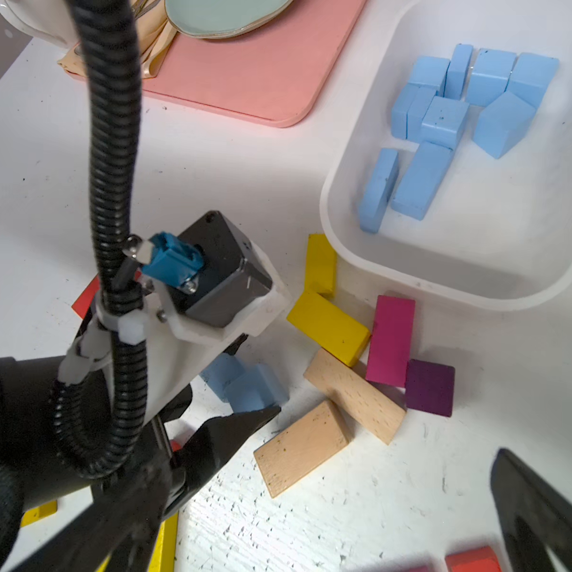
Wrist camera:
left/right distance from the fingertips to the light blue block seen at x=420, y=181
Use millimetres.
Right by 73 millimetres.
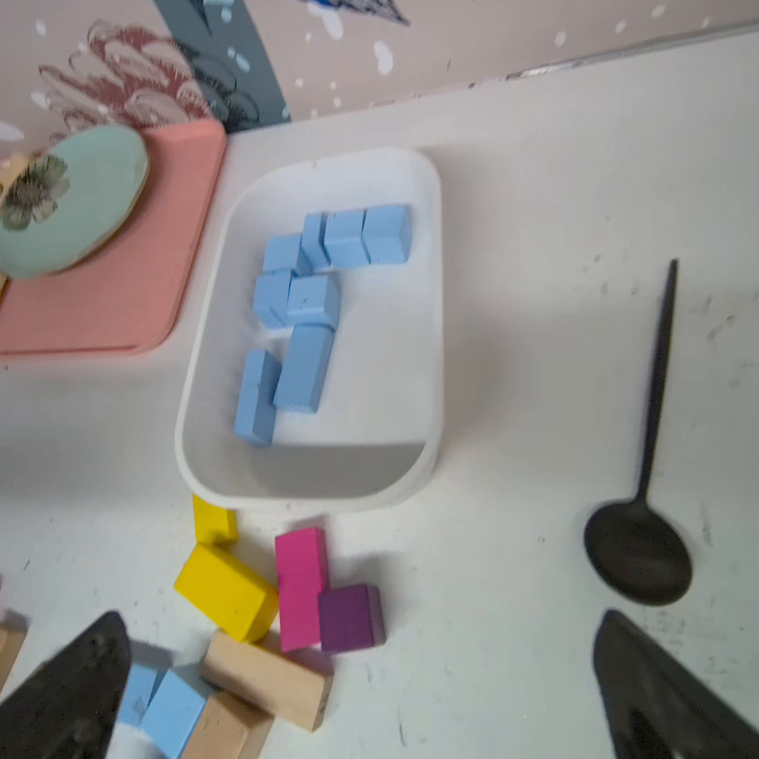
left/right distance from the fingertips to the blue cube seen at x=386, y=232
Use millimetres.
Right by 16 millimetres.
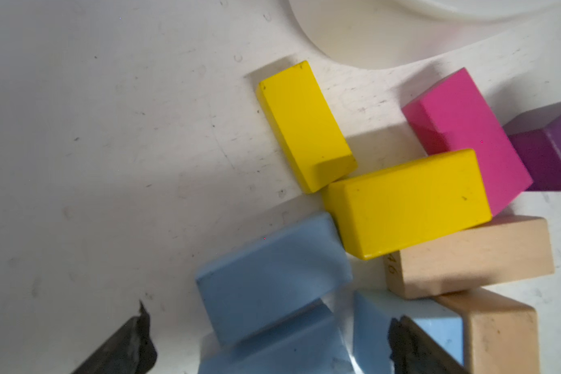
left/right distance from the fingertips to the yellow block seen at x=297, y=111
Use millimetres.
Right by 13 millimetres.
